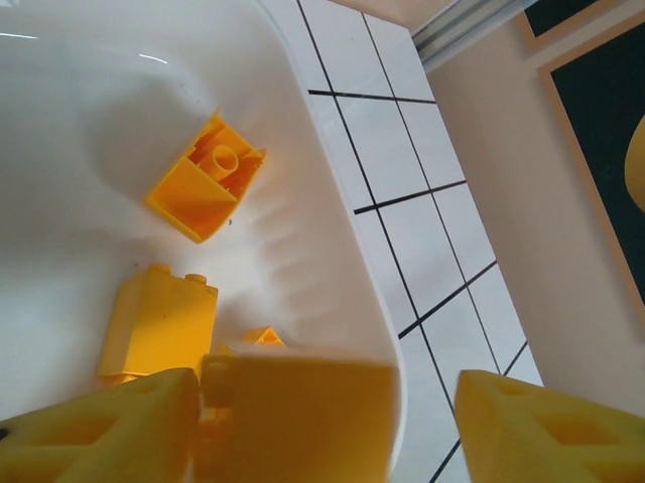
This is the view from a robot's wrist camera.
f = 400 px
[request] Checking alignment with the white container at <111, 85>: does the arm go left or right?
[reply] That's left.
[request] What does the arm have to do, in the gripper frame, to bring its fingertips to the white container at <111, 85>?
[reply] Shift 10.4 cm to the left, 5.6 cm up and 13.7 cm forward.
